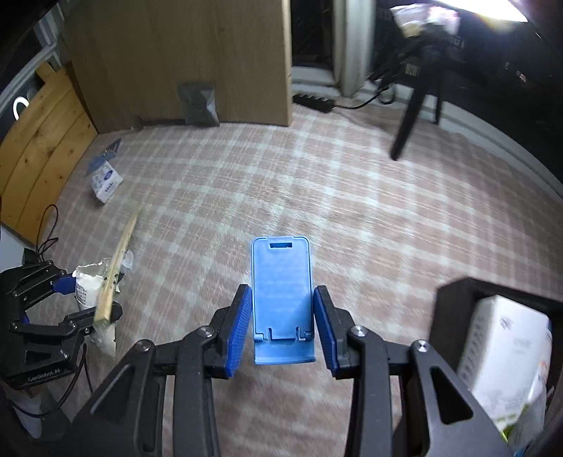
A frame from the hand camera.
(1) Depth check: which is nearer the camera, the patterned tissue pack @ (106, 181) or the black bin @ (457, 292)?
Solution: the black bin
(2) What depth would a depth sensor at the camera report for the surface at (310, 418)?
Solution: 14.2 centimetres
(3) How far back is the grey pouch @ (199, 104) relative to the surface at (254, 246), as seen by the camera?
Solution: 14.2 centimetres
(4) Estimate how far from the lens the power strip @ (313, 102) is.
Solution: 27.9 centimetres
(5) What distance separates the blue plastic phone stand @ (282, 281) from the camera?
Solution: 12.1 centimetres
